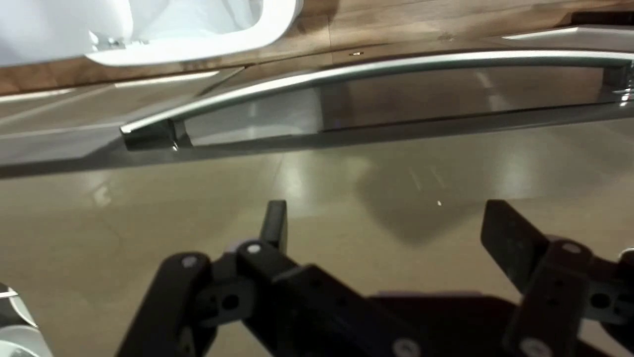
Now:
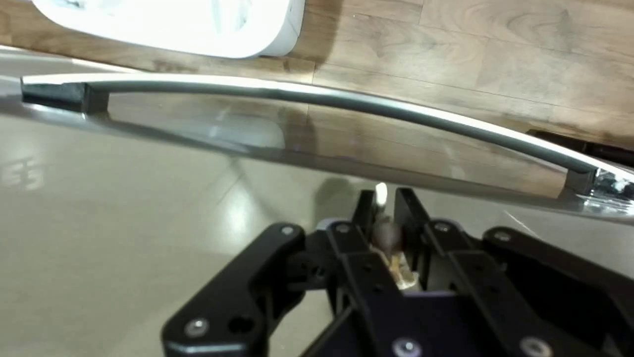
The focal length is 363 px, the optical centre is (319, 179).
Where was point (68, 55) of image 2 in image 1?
[107, 81]
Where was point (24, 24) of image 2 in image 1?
[60, 65]
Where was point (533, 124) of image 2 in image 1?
[568, 7]
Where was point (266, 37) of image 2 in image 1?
[285, 19]
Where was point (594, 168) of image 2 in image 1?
[628, 61]
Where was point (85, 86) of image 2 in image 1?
[168, 121]
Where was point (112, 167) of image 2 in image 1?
[223, 183]
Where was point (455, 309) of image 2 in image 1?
on the gripper
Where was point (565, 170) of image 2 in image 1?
[602, 69]
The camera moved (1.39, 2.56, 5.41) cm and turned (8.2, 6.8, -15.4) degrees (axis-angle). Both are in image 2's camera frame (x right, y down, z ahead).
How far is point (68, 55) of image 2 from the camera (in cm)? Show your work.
Match in image 1: (107, 81)
Lens distortion: small
With the camera's turn undone = (107, 81) rotated by (-8.2, -6.8, 15.4) degrees = (84, 70)
Parallax in x = 84 - 68 = 16 px
Pixels from centre = 84 - 319 = -235 px
Depth = (focal length * move right - pixels from centre * move ahead) / parallax = (363 * 1.39 - (-235) * 5.41) / 16 = (504.57 - (-1271.35)) / 16 = 1775.92 / 16 = 111.0 cm
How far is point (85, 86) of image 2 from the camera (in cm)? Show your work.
Match in image 1: (168, 121)
Lens distortion: small
With the camera's turn undone = (168, 121) rotated by (-8.2, -6.8, 15.4) degrees = (134, 126)
Parallax in x = 134 - 85 = 49 px
Pixels from centre = 134 - 319 = -185 px
Depth = (focal length * move right - pixels from centre * move ahead) / parallax = (363 * 1.39 - (-185) * 5.41) / 49 = (504.57 - (-1000.85)) / 49 = 1505.42 / 49 = 30.7 cm
